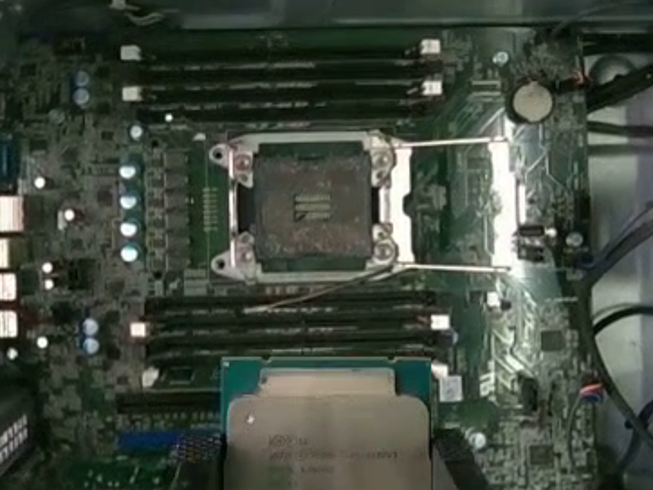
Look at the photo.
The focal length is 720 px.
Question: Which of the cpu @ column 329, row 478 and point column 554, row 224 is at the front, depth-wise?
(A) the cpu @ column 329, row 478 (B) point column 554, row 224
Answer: A

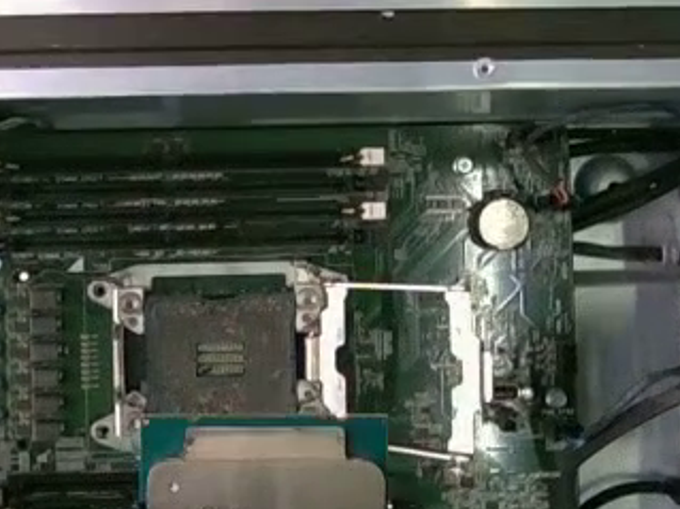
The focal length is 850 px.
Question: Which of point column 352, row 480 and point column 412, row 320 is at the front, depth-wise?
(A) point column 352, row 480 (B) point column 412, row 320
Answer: A

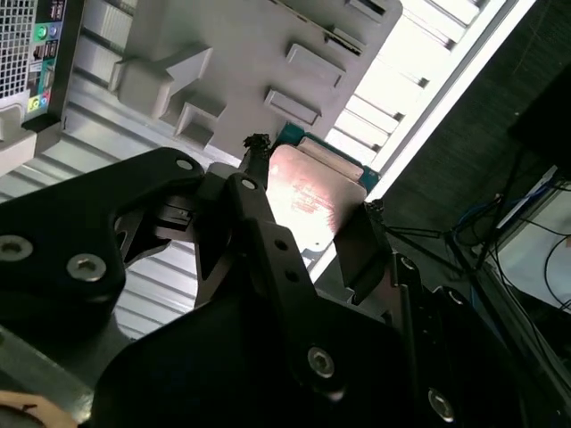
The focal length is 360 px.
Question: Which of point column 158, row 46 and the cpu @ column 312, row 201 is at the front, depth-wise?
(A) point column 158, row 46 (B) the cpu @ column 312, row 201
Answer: B

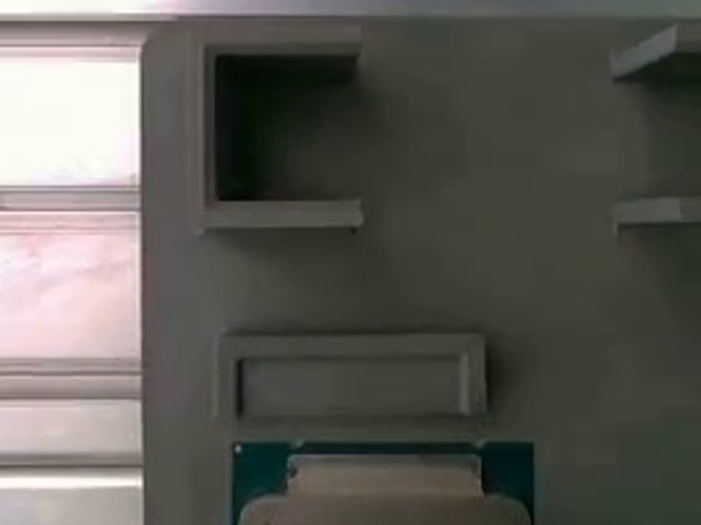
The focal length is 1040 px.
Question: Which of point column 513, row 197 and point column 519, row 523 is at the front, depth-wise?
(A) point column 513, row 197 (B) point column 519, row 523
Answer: B

